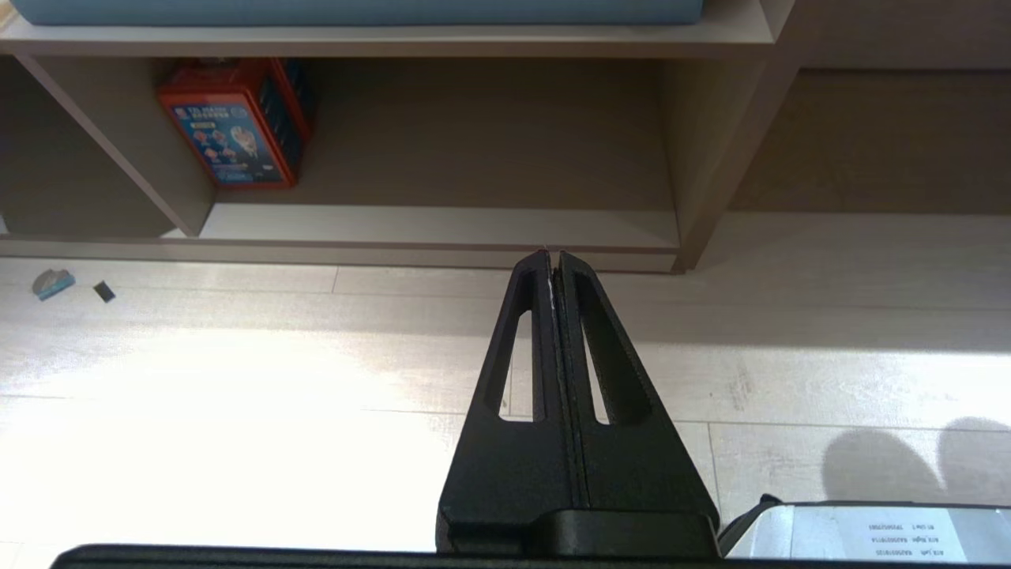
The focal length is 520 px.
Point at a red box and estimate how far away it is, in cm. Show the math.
Location: (223, 99)
Edge pixels: (207, 66), (261, 188)
Apparent size = sqrt((261 - 207)^2 + (188 - 66)^2) = 133 px
Physical size: about 19.5 cm
Distance from the camera = focal length * physical size / apparent size = 520 * 19.5 / 133 = 76.2 cm
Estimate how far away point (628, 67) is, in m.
0.993
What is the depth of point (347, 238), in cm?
82.4
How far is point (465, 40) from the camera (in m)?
0.518
